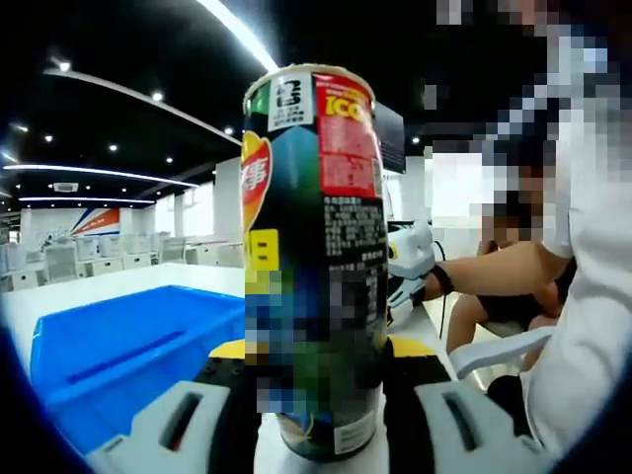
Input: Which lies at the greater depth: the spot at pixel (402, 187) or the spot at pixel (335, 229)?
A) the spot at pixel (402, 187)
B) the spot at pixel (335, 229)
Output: A)
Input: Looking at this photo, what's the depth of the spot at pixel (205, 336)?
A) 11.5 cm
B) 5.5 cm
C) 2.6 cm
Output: A)
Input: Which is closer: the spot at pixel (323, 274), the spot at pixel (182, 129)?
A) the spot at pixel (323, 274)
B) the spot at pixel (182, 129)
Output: A)
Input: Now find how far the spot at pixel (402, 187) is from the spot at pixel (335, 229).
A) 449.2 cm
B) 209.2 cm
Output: A)
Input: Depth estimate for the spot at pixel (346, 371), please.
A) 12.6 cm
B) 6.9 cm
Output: B)
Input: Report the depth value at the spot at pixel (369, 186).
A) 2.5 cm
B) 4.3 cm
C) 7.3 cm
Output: C)
